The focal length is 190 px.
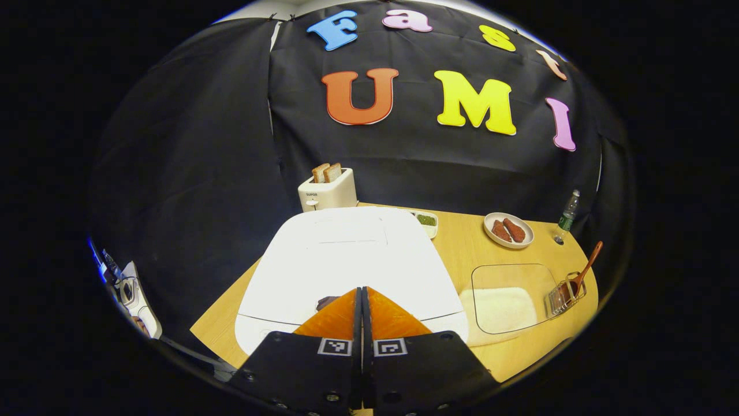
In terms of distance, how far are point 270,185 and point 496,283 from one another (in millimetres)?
923

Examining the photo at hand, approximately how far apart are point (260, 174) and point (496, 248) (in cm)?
93.8

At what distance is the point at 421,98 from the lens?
538 mm

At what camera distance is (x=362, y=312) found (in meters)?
0.109

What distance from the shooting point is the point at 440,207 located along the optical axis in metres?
0.740

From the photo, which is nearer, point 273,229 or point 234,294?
point 234,294

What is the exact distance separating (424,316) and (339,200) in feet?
1.406

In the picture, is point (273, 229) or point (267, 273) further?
point (273, 229)

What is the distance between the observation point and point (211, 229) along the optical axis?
560 mm

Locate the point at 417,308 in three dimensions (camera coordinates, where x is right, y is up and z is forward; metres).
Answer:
(0.047, -0.107, 0.150)

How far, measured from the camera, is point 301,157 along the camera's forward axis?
30.12 inches

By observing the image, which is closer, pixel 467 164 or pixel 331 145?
pixel 467 164

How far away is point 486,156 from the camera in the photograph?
583mm

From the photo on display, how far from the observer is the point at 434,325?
0.125 m

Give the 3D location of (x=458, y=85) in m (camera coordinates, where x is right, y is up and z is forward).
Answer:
(0.337, 0.530, 0.469)

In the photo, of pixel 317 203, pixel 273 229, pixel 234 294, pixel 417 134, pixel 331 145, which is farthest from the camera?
pixel 273 229

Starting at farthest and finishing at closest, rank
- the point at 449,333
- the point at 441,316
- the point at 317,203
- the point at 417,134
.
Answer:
the point at 417,134 > the point at 317,203 > the point at 441,316 > the point at 449,333

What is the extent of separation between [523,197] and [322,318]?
0.889 m

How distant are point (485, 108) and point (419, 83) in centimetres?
27.1

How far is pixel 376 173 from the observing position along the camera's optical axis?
72.3 cm

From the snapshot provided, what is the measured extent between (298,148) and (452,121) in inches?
25.70

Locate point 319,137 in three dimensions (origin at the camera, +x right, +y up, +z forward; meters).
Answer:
(-0.201, 0.346, 0.691)

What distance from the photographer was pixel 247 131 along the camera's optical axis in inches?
22.80
